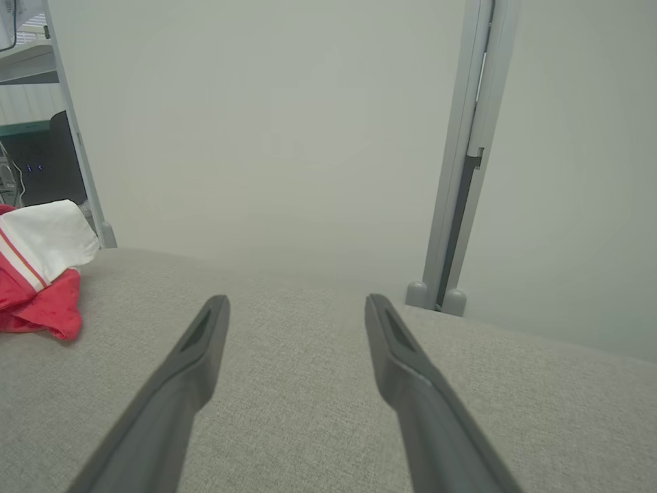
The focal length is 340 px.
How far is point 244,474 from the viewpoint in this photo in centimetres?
18.5

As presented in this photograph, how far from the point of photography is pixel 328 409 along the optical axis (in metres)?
0.23

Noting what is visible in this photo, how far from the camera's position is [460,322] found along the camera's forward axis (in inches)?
14.54

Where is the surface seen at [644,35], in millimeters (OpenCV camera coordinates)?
(406, -272, 470)

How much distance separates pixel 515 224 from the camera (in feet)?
1.97

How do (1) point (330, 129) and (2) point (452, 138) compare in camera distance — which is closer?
(2) point (452, 138)

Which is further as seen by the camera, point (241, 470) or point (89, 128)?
point (89, 128)

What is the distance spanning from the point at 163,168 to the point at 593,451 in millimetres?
936

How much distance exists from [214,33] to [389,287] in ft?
2.07

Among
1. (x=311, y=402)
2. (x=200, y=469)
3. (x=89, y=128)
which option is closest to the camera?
(x=200, y=469)

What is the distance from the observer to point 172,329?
12.41 inches

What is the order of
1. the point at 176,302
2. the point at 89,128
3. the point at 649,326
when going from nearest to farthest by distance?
1. the point at 176,302
2. the point at 649,326
3. the point at 89,128

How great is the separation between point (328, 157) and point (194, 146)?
34.3cm

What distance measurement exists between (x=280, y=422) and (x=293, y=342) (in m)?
0.09

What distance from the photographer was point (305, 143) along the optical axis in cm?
69.3

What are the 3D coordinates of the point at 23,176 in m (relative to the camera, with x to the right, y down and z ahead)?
(-1.546, -0.365, 1.554)

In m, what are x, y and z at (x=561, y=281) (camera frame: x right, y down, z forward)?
(0.393, 0.060, 0.603)

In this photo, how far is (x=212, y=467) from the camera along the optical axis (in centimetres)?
18.7

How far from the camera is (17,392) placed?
0.23 metres

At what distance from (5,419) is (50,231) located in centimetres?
24.0

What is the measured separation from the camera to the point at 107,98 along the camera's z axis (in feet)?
2.76

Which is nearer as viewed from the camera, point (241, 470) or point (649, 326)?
point (241, 470)

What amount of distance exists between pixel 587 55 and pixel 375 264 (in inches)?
17.80
